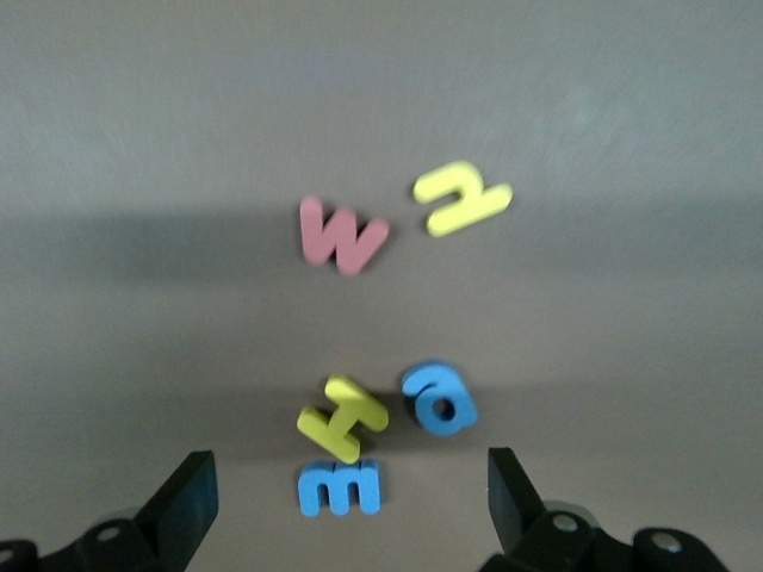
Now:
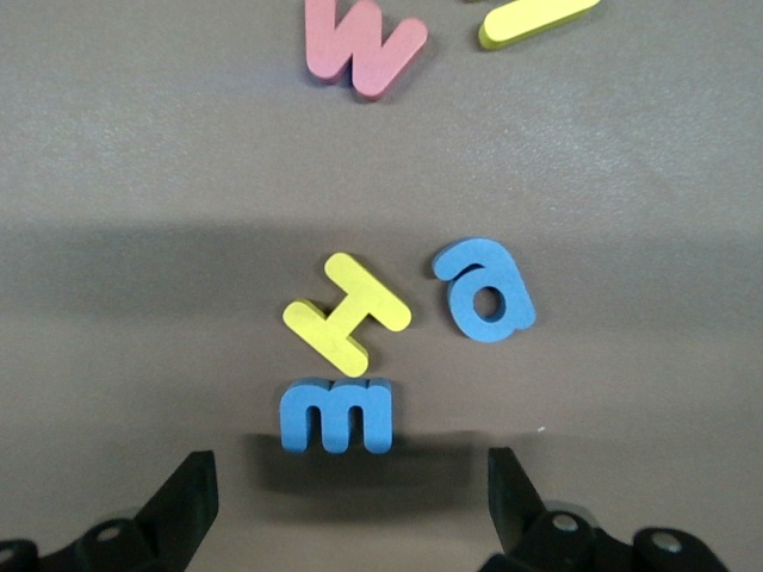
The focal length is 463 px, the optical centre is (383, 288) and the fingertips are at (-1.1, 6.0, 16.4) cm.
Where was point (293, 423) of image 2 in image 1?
[308, 496]
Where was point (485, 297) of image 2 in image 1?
[441, 405]
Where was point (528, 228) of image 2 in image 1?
[469, 356]
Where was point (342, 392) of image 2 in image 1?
[343, 472]
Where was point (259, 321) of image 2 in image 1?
[279, 426]
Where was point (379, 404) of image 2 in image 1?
[369, 480]
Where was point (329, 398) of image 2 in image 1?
[333, 478]
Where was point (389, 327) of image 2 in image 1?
[373, 429]
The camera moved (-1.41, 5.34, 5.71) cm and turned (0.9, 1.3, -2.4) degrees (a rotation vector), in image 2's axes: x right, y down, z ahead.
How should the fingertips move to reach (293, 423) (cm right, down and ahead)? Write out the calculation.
In image 1: (308, 496)
Lens distortion: small
Corrected for the turn = (308, 496) rotated by (-0.9, -1.3, 2.4) degrees = (288, 502)
Parallax in y = 502 - 423 = 79 px
Pixels from centre = 502 - 288 = 214 px
Depth = (focal length * move down - pixels from centre * move ahead) / parallax = (463 * 5.34 - 214 * 5.71) / 79 = (2472.42 - 1221.94) / 79 = 1250.48 / 79 = 15.8 cm
Right of the camera = (x - centre x) * depth / focal length = (293 - 383) * 15.8 / 463 = -3.1 cm
Down from the camera = (y - centre y) * depth / focal length = (423 - 288) * 15.8 / 463 = 4.6 cm
From the fingertips = (right, down, depth) - fingertips = (-3.1, 4.6, 15.8) - (-1.1, 6.0, 16.4) = (-2.0, -1.4, -0.6) cm
Between the fingers? maybe
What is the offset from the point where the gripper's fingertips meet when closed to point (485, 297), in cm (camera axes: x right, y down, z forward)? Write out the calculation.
In image 1: (441, 405)
Lens distortion: small
Corrected for the turn = (441, 405) rotated by (-0.9, -1.3, 2.4) degrees = (425, 415)
Parallax in y = 415 - 297 = 118 px
Pixels from centre = 415 - 288 = 127 px
Depth = (focal length * move down - pixels from centre * move ahead) / parallax = (463 * 5.34 - 127 * 5.71) / 118 = (2472.42 - 725.17) / 118 = 1747.25 / 118 = 14.8 cm
Right of the camera = (x - centre x) * depth / focal length = (485 - 383) * 14.8 / 463 = 3.3 cm
Down from the camera = (y - centre y) * depth / focal length = (297 - 288) * 14.8 / 463 = 0.3 cm
From the fingertips = (right, down, depth) - fingertips = (3.3, 0.3, 14.8) - (-1.1, 6.0, 16.4) = (4.4, -5.7, -1.6) cm
Between the fingers? no
